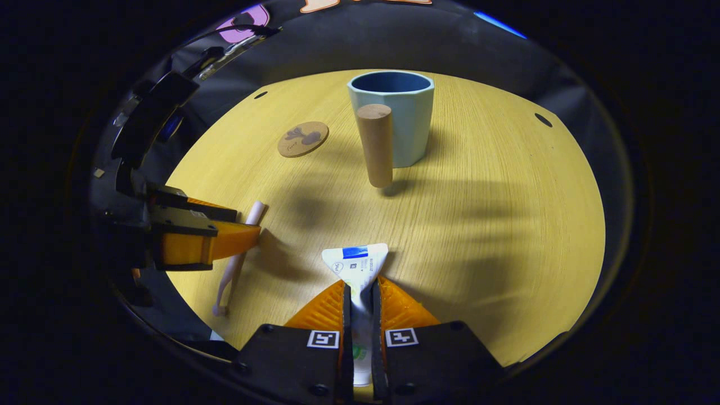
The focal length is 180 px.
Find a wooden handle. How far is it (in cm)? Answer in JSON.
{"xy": [373, 117], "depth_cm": 9.7}
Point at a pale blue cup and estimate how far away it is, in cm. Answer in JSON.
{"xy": [398, 89], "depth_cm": 15.5}
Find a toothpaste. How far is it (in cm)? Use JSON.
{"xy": [353, 262], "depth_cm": 12.9}
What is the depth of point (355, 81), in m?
0.14
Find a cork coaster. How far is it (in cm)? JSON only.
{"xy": [306, 135], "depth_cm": 24.8}
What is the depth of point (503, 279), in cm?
11.8
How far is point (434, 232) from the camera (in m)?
0.16
